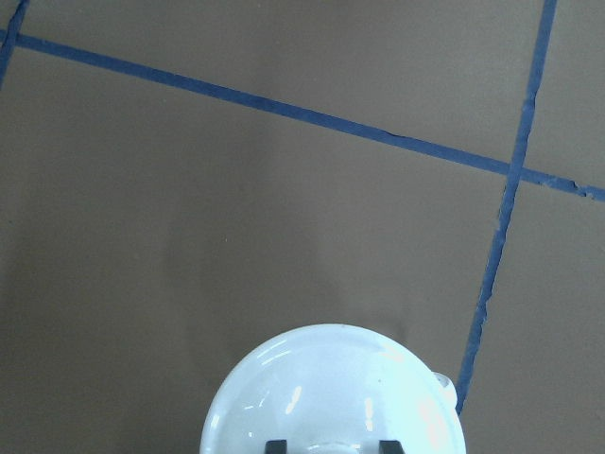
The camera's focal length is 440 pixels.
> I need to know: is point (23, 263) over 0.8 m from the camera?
no
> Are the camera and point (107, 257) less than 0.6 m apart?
yes
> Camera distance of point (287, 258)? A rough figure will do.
From the viewpoint of this photo, point (287, 258) is 0.33 m away.
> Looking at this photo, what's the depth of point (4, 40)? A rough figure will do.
The depth at point (4, 40) is 0.33 m.
